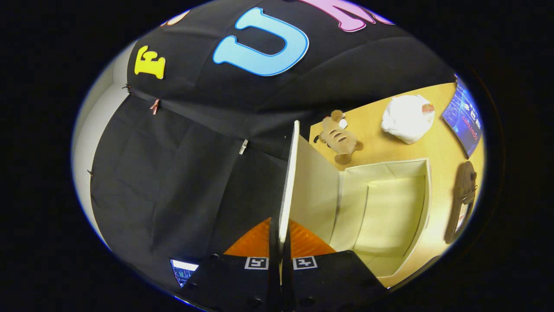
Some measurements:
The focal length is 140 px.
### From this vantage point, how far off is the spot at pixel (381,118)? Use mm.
about 417 mm

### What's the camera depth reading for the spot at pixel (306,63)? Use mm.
about 397 mm

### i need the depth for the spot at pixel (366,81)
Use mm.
about 396 mm

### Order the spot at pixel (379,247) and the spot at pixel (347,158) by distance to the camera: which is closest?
the spot at pixel (379,247)

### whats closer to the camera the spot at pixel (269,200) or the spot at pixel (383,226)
the spot at pixel (383,226)

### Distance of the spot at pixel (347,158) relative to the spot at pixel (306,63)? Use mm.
about 437 mm

